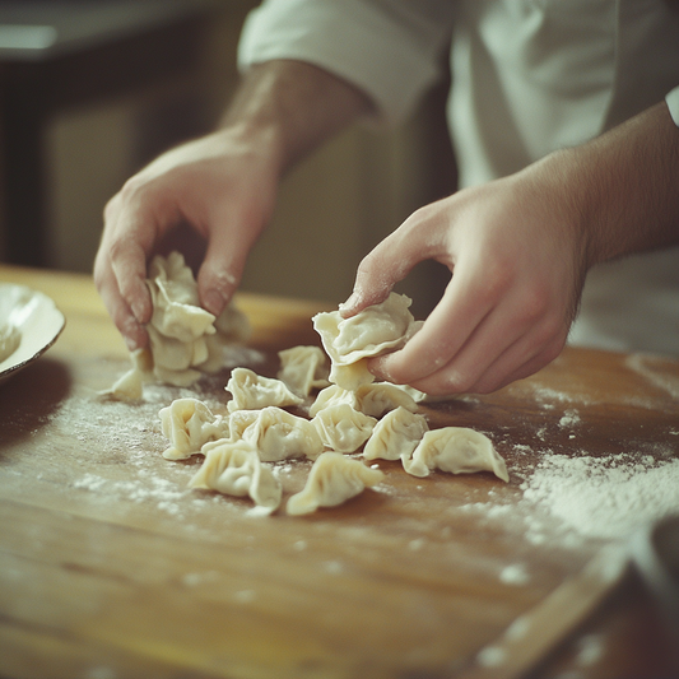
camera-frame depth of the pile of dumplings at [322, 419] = 68 cm
